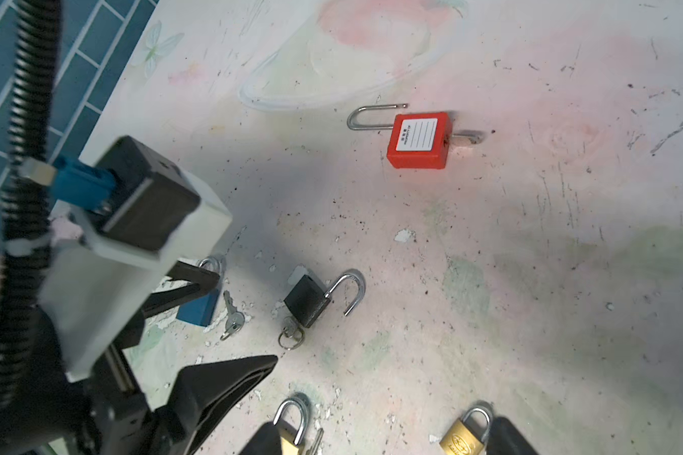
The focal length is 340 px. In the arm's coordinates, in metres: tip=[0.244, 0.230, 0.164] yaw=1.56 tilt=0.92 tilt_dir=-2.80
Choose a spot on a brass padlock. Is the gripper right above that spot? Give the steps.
Brass padlock: pixel (460, 443)
Where the gripper would land: (471, 406)
Offset right in the picture ≈ -0.007 m
Offset up in the picture ≈ -0.019 m
Picture right, in the arm's axes = (cos(yaw), sin(yaw)) = (cos(1.56), sin(1.56)) = (0.011, 1.000)
Picture up, in the arm's axes = (-sin(yaw), cos(yaw)) = (-1.000, 0.011)
Move = offset right × picture right + offset up × picture up = -0.007 × (0.011, 1.000) + (-0.019) × (-1.000, 0.011) = (0.019, -0.007) m
New position = tip + move = (0.244, 0.230) + (0.019, -0.007) = (0.263, 0.223) m
Length of the move = √(0.019² + (-0.007)²) = 0.02025 m
Lined up (within 0.02 m)? 0.02025 ≥ 0.02, so no
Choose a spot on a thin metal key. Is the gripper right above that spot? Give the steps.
Thin metal key: pixel (234, 322)
Where the gripper would land: (471, 406)
Offset right in the picture ≈ -0.207 m
Offset up in the picture ≈ 0.064 m
Picture right, in the arm's axes = (cos(yaw), sin(yaw)) = (cos(1.56), sin(1.56)) = (0.011, 1.000)
Picture up, in the arm's axes = (-sin(yaw), cos(yaw)) = (-1.000, 0.011)
Move = offset right × picture right + offset up × picture up = -0.207 × (0.011, 1.000) + 0.064 × (-1.000, 0.011) = (-0.066, -0.206) m
New position = tip + move = (0.244, 0.230) + (-0.066, -0.206) = (0.178, 0.024) m
Length of the move = √((-0.066)² + (-0.206)²) = 0.216 m
Lined up (within 0.02 m)? 0.216 ≥ 0.02, so no
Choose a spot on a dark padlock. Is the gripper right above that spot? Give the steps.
Dark padlock: pixel (308, 299)
Where the gripper would land: (471, 406)
Offset right in the picture ≈ -0.121 m
Offset up in the picture ≈ 0.075 m
Picture right, in the arm's axes = (cos(yaw), sin(yaw)) = (cos(1.56), sin(1.56)) = (0.011, 1.000)
Picture up, in the arm's axes = (-sin(yaw), cos(yaw)) = (-1.000, 0.011)
Move = offset right × picture right + offset up × picture up = -0.121 × (0.011, 1.000) + 0.075 × (-1.000, 0.011) = (-0.076, -0.120) m
New position = tip + move = (0.244, 0.230) + (-0.076, -0.120) = (0.168, 0.110) m
Length of the move = √((-0.076)² + (-0.120)²) = 0.142 m
Lined up (within 0.02 m)? 0.142 ≥ 0.02, so no
